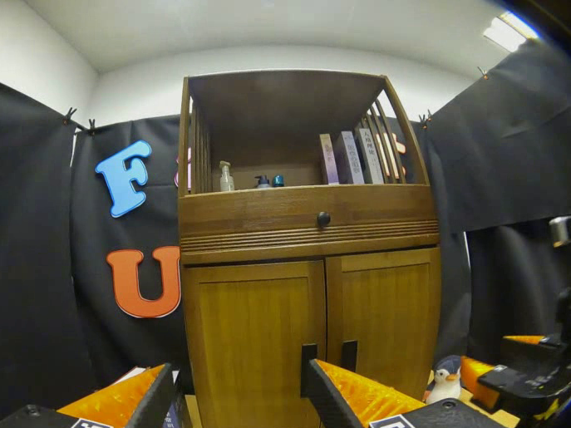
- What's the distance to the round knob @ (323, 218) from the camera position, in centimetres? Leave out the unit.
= 48.1
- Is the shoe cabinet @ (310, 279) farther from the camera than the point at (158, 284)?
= No
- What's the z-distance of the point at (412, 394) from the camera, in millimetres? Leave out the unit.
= 435
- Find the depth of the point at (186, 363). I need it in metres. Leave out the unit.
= 0.781
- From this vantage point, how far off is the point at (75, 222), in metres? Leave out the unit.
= 0.792
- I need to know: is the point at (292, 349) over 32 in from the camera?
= No
